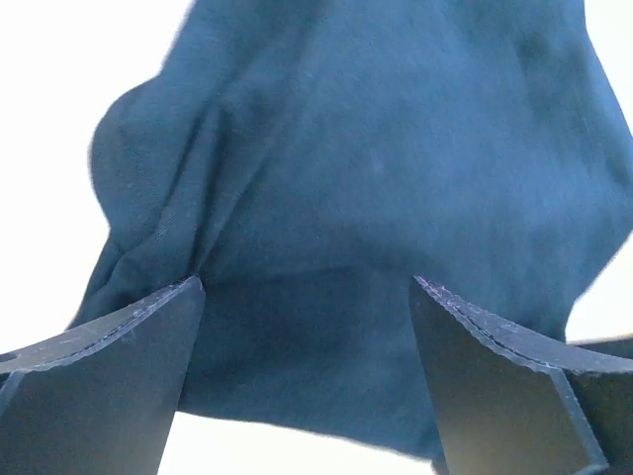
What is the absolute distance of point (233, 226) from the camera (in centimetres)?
15.3

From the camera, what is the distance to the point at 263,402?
0.553 ft

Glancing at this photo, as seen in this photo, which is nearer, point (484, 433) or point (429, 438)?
point (484, 433)

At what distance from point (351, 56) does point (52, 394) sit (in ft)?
0.512

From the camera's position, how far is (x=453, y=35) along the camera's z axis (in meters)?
0.191

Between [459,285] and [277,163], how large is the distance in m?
0.117

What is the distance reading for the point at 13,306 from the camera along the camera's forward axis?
0.427 ft

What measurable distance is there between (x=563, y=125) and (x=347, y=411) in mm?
205

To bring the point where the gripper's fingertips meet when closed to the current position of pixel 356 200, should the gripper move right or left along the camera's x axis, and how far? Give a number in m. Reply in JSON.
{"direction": "right", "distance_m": 0.023}

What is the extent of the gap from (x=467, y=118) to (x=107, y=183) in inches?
6.69

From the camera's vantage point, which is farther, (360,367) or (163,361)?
(360,367)

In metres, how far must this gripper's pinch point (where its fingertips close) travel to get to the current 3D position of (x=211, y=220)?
0.044

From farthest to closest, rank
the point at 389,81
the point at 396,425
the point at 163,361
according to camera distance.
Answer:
the point at 396,425
the point at 389,81
the point at 163,361

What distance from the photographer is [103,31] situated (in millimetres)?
127

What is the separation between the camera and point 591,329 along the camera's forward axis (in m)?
0.296

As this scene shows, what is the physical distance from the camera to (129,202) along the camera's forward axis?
0.452 feet

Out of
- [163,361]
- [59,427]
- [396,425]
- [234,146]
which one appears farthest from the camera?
[396,425]

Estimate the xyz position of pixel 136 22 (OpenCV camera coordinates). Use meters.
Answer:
(-0.062, -0.075, 0.131)

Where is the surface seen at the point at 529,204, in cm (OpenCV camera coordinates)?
(12.0, -2.2, 22.0)

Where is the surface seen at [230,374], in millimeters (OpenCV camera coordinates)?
(-37, 55, 162)

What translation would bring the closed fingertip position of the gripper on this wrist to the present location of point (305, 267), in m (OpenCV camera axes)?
(0.000, -0.006, 0.018)

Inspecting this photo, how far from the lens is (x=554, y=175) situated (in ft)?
0.745

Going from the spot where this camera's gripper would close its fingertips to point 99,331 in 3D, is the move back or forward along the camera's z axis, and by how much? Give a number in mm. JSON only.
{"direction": "back", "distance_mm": 57}

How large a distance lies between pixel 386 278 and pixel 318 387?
5.9cm

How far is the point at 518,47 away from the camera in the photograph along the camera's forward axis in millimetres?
211

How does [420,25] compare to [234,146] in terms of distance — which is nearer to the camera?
[234,146]

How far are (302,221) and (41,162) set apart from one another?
94 millimetres
